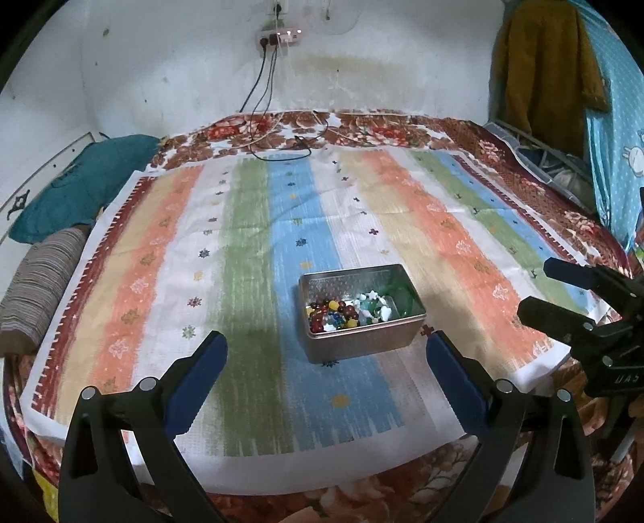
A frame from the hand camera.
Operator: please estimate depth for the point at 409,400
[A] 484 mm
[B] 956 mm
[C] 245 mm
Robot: [C] 245 mm
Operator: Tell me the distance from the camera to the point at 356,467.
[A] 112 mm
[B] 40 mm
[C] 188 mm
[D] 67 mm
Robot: [C] 188 mm
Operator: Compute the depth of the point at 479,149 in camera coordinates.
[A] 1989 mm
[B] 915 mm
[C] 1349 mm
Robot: [B] 915 mm
